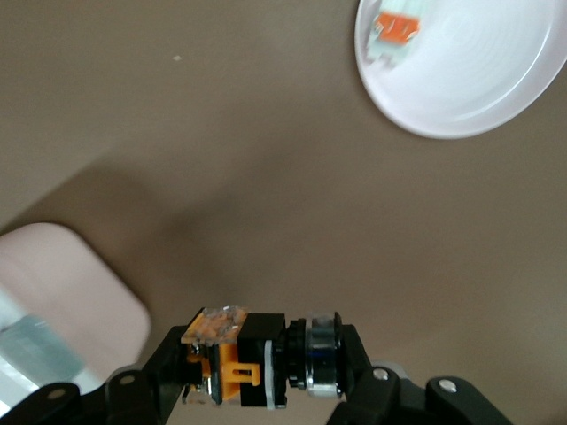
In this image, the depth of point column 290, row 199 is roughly 37 centimetres.
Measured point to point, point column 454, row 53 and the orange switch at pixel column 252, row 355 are 31 centimetres apart.
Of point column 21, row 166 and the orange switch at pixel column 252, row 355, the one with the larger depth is point column 21, row 166.
